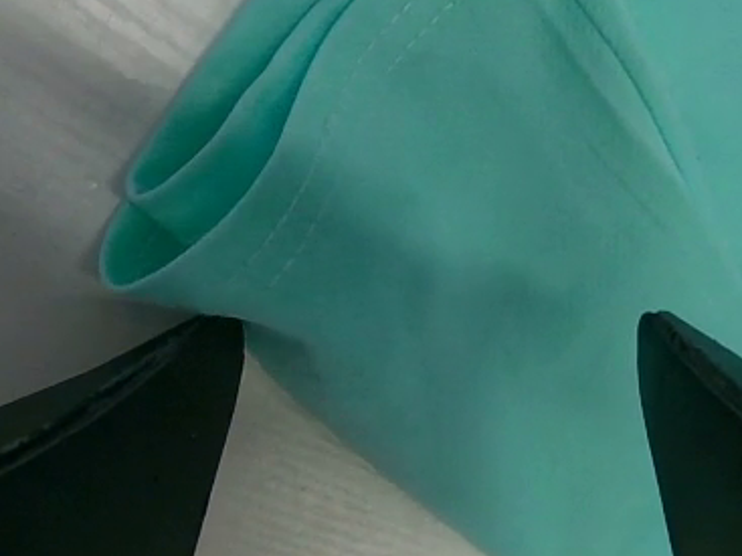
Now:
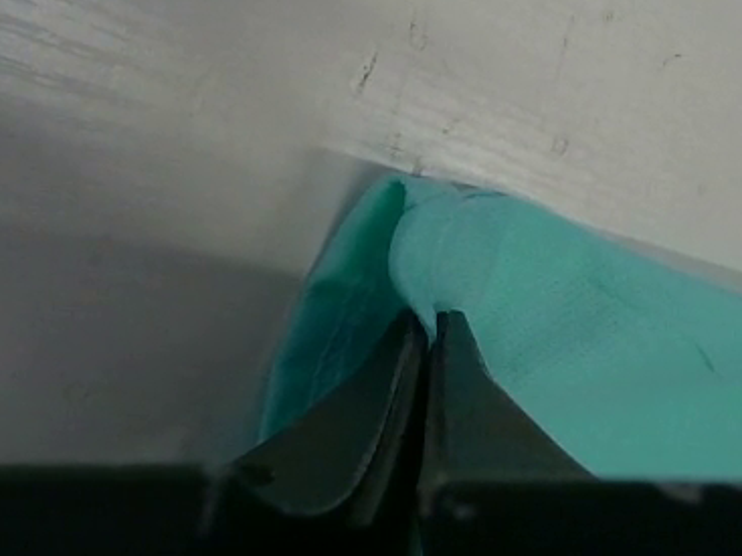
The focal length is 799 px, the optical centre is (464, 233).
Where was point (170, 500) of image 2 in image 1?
on the gripper
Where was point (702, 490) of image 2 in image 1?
on the gripper
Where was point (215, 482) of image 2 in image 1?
on the gripper
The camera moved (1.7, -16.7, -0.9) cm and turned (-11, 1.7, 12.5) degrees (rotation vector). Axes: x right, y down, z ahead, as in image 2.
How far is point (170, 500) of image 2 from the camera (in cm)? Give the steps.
Same point in image 1: it moves with the camera, so can't triangulate
Depth: about 3.2 cm
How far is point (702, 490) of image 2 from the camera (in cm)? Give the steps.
Same point in image 1: it moves with the camera, so can't triangulate
Depth: about 3.3 cm
